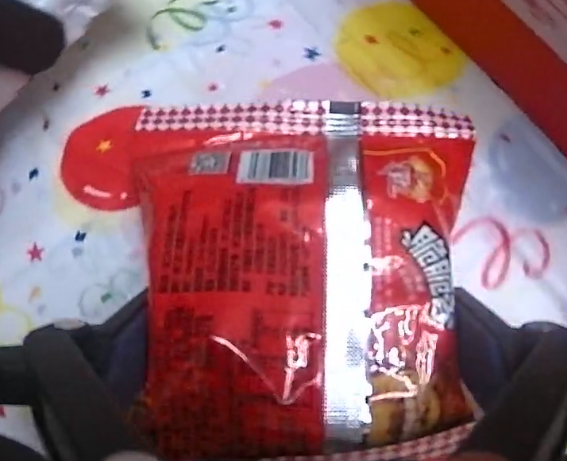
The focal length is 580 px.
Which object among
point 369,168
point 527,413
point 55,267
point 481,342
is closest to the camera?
point 527,413

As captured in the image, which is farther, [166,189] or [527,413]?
[166,189]

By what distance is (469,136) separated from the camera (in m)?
0.17

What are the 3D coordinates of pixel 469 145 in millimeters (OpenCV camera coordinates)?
(55, -24, 167)

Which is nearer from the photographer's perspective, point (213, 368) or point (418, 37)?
point (213, 368)

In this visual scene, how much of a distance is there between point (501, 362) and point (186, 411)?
0.07 metres

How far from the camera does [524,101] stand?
0.589ft

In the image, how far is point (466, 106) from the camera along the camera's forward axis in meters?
0.19

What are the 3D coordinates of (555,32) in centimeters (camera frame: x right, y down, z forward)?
(7.5, -5.3, 14.3)

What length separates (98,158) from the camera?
185mm

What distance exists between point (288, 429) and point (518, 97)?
0.427 feet

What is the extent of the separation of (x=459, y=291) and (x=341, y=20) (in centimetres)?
11.1

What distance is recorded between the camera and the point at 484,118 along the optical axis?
7.27 inches

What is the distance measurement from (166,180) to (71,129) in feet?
0.21

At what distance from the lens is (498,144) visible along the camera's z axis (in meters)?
0.18

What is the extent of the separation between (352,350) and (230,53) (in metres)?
0.12

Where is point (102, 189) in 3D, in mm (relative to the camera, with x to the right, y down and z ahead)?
(-58, -12, 182)

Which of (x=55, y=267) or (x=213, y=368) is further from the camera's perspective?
(x=55, y=267)

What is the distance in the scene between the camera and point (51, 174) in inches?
7.24

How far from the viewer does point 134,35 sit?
198mm

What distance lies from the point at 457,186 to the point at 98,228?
4.23 inches

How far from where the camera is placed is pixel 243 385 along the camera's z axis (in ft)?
0.40

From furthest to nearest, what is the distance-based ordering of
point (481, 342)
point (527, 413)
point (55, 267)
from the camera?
point (55, 267), point (481, 342), point (527, 413)
